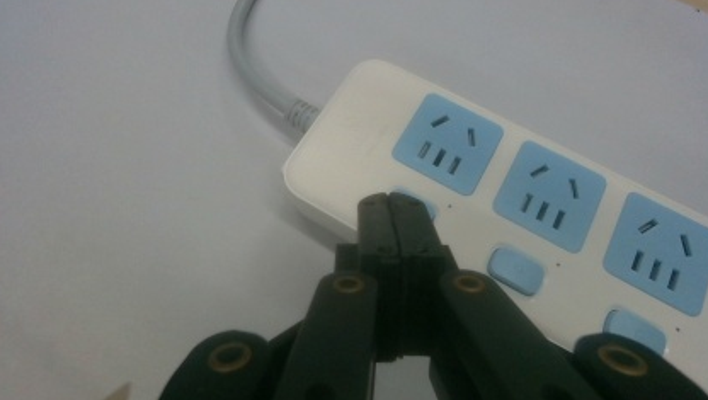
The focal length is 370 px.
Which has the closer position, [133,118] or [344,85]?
[344,85]

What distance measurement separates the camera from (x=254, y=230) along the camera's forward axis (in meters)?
0.163

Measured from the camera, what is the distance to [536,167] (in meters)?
0.141

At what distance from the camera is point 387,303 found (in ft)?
0.262

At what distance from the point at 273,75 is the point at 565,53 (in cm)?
15.5

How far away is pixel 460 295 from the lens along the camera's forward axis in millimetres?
69

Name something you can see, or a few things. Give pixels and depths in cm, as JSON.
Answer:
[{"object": "power strip", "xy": [506, 200], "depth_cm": 13.6}]

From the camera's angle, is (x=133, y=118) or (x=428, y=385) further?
(x=133, y=118)

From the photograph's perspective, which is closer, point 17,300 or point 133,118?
point 17,300

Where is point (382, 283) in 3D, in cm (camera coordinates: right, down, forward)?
(0.6, 1.8, 8.0)

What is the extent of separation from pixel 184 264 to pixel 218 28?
127mm

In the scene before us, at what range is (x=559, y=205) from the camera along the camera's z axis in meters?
0.136

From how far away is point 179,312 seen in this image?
15.2 cm

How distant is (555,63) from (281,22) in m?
0.148

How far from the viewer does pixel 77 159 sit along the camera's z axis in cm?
17.4

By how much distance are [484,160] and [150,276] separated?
145mm

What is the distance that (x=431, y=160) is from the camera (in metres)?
0.142

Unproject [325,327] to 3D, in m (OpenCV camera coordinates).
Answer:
(-0.005, 0.021, 0.060)
